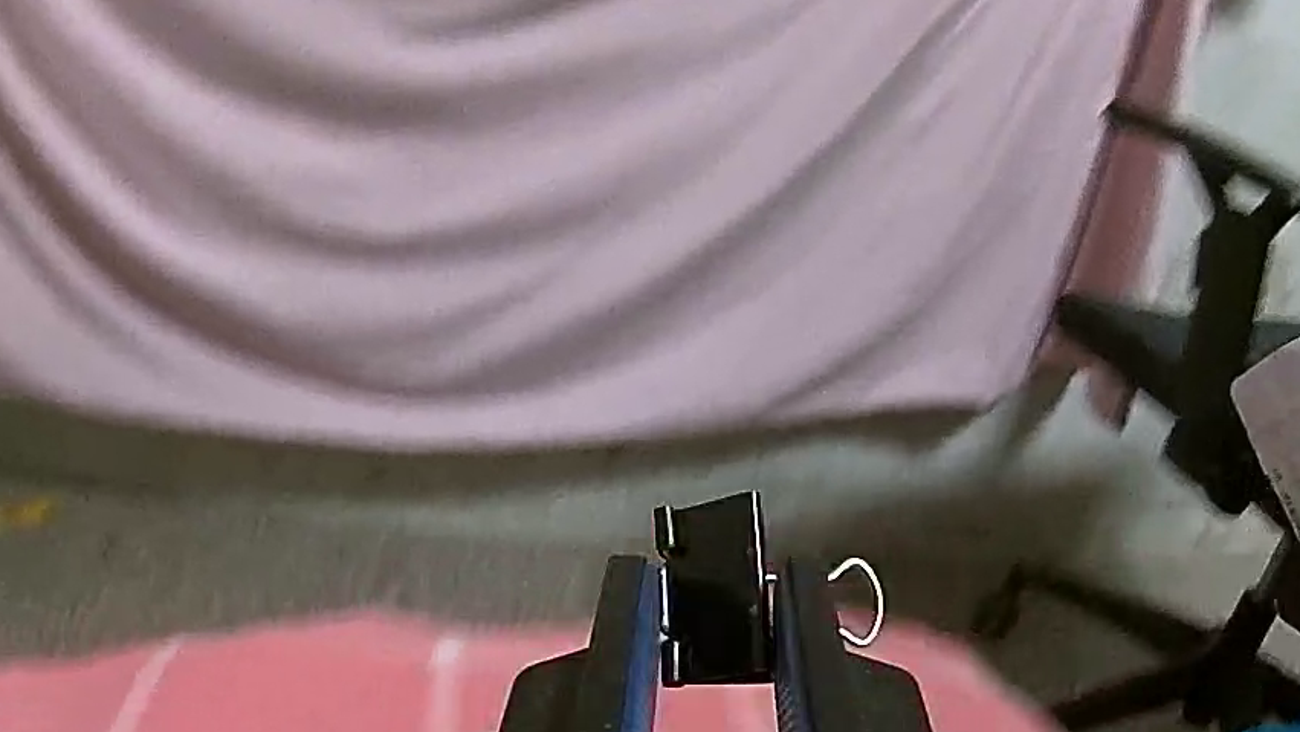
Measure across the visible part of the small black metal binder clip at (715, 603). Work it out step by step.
Actual size ≈ 2.4 cm
Opposite edges: (709, 502), (721, 685)
Apparent size = √((721 - 709)² + (685 - 502)²) = 183 px
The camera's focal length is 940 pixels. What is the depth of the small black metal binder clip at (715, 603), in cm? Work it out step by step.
Distance = focal length · actual size / apparent size = 940 · 2.4 / 183 = 12.3 cm
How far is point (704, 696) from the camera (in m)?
0.307
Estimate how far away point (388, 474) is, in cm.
109.5
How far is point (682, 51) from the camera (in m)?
0.942
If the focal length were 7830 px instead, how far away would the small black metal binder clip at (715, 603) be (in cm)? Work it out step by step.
Distance = focal length · actual size / apparent size = 7830 · 2.4 / 183 = 102.7 cm
